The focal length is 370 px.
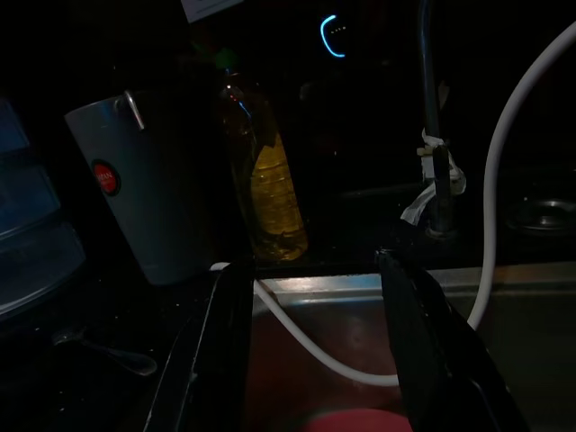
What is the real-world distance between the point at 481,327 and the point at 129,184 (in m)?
0.410

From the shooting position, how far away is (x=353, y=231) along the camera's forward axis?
1.556 feet

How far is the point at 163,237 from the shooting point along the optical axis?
0.444m

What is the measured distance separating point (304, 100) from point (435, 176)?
18.9 cm

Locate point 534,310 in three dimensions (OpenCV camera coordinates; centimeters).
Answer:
(23.6, 9.8, 34.3)

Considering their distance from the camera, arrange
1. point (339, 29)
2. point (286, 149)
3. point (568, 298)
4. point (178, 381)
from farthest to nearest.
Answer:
1. point (286, 149)
2. point (339, 29)
3. point (568, 298)
4. point (178, 381)

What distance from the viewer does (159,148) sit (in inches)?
16.70

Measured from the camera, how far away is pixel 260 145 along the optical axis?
426 mm

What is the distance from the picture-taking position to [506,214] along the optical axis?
0.400m

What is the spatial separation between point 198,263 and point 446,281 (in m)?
0.294

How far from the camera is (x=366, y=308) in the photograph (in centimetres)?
39.8

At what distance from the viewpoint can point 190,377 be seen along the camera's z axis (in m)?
0.063

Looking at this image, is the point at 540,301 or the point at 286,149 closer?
the point at 540,301

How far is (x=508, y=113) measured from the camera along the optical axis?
285 mm

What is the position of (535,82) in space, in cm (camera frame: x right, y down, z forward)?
(18.0, -9.1, 26.3)

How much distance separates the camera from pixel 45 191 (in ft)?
1.830

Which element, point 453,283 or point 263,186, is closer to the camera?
point 453,283

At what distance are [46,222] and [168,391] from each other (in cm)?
59.8

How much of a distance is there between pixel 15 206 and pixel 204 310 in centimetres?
58.3

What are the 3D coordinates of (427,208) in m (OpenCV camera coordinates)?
(0.149, 0.001, 0.383)

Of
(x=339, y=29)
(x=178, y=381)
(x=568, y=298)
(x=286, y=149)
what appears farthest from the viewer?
(x=286, y=149)

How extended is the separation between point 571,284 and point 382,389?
0.744 feet
